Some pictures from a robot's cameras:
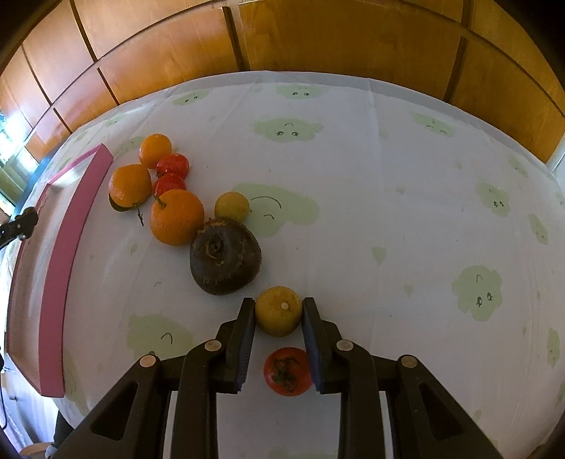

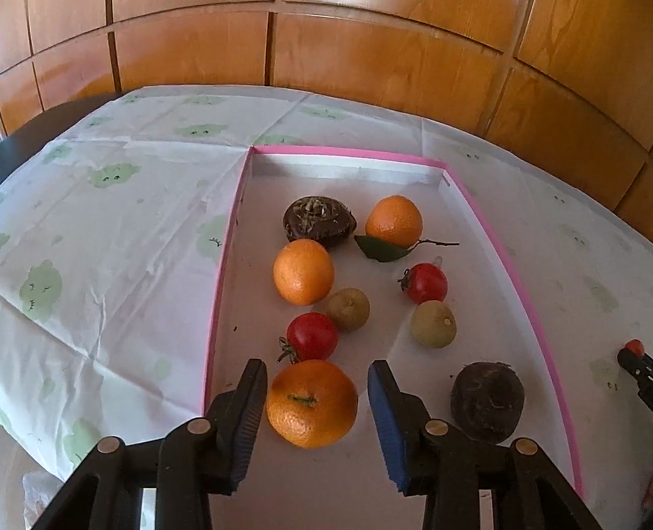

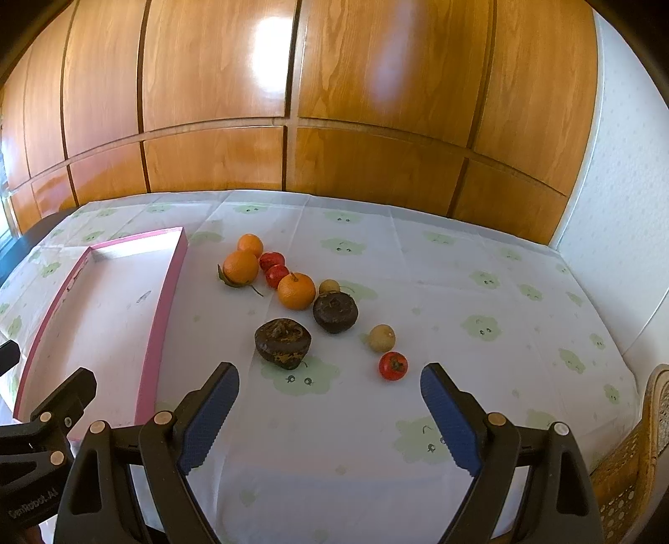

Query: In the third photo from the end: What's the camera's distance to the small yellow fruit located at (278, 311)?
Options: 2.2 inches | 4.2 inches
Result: 4.2 inches
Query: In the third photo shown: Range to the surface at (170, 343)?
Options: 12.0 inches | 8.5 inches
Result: 8.5 inches
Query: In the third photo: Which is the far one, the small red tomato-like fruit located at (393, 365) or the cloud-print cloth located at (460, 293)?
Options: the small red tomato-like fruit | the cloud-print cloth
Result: the cloud-print cloth
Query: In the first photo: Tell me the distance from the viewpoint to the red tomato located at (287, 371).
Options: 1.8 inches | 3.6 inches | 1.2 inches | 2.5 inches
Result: 3.6 inches
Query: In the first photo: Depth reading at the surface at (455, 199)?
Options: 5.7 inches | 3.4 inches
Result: 5.7 inches
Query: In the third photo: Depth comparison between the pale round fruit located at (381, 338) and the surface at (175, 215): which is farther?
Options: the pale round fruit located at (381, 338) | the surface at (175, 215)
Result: the surface at (175, 215)
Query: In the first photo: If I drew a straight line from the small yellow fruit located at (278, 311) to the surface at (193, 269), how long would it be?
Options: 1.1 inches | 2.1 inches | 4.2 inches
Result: 2.1 inches
